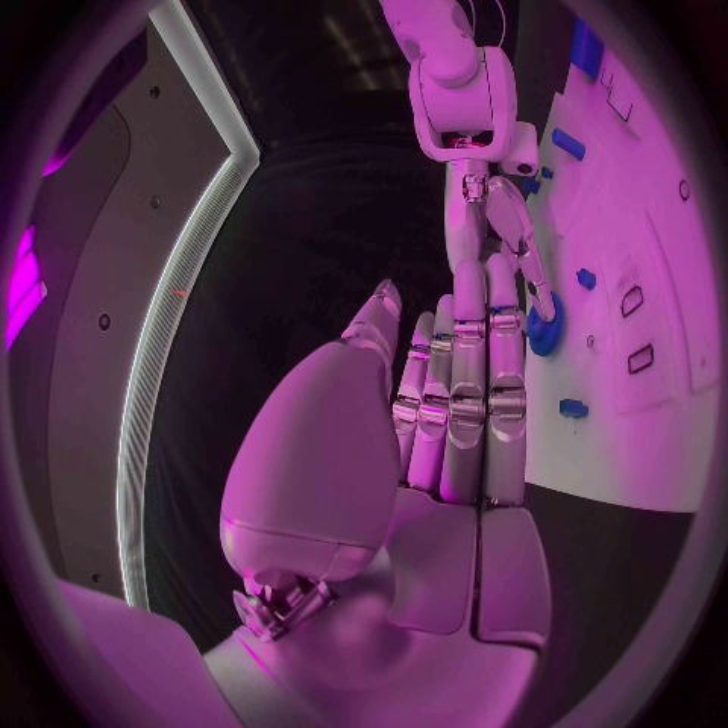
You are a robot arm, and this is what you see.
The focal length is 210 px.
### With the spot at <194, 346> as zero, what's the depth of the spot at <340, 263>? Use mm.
Roughly -154 mm

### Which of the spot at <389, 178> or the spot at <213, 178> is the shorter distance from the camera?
The spot at <389, 178>

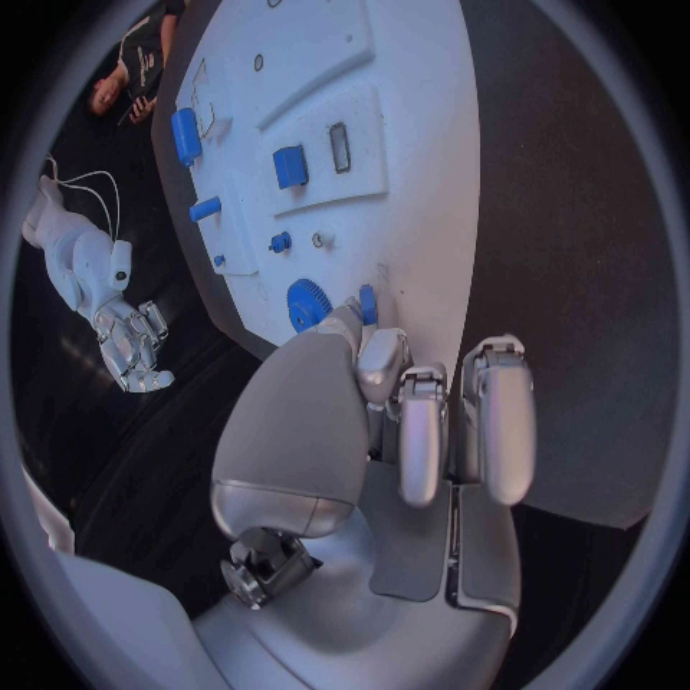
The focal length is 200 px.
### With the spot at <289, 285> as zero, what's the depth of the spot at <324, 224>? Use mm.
Roughly -66 mm

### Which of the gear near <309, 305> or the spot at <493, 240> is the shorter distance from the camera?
The spot at <493, 240>

